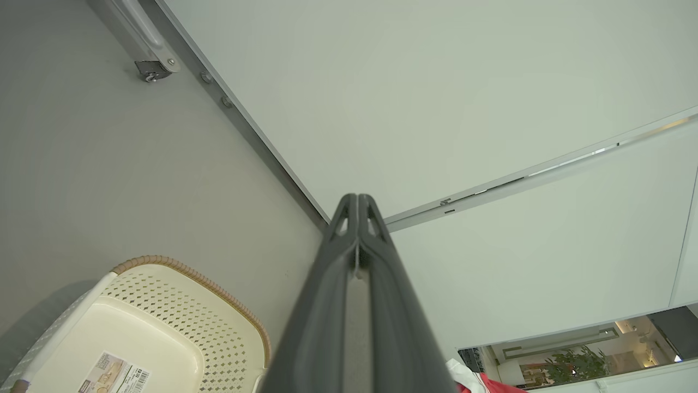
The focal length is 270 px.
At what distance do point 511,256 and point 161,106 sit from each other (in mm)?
1212

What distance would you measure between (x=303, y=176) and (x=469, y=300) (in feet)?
3.014

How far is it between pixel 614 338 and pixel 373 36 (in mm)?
5608

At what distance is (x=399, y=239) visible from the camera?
1005mm

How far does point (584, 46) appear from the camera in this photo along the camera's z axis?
1.951ft

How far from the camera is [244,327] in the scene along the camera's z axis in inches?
18.03

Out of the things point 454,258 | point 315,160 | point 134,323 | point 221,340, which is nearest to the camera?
point 134,323

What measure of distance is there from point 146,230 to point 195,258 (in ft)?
0.364

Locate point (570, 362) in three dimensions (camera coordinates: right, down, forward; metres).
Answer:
(3.353, 2.649, 3.871)

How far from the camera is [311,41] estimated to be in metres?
0.643

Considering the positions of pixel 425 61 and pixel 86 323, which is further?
pixel 425 61

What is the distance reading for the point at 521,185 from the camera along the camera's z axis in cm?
83.7

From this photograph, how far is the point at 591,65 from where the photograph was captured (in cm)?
61.6

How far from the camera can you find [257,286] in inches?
26.52

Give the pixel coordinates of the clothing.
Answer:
[480,381]

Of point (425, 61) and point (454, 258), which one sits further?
point (454, 258)

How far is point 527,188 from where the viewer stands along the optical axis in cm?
83.6

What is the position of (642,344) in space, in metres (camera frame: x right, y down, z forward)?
(4.133, 2.201, 3.480)
